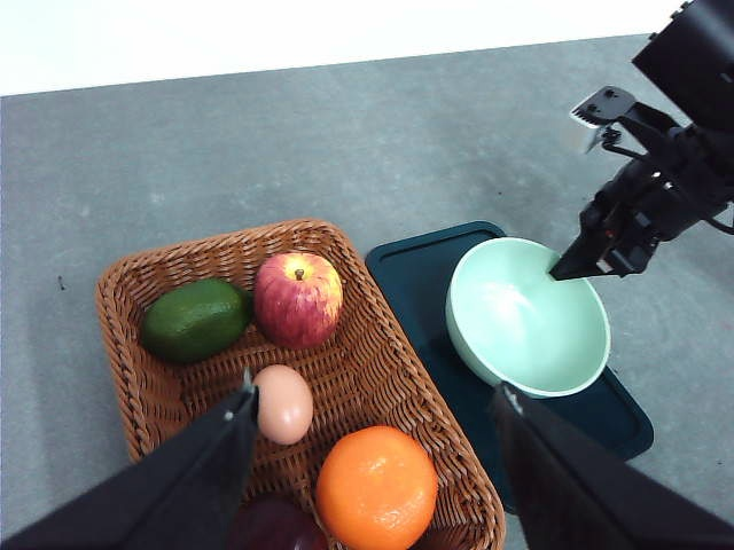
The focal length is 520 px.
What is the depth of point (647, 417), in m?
0.457
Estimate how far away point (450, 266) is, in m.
0.534
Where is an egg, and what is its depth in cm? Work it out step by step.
Position in the image: (287, 400)
Opposite edges: (280, 365), (289, 443)
Span in pixels = √((289 - 280)² + (443 - 365)²) = 79 px
Actual span ≈ 5.7 cm
Distance = focal length · actual span / span in pixels = 520 · 5.7 / 79 = 37.5 cm
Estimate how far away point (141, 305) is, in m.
0.407
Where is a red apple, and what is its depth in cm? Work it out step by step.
Position in the image: (296, 283)
Opposite edges: (298, 252), (298, 348)
Span in pixels = 348 - 252 = 96 px
Actual span ≈ 7.7 cm
Distance = focal length · actual span / span in pixels = 520 · 7.7 / 96 = 41.7 cm
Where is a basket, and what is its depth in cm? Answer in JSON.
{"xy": [368, 378], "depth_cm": 41.6}
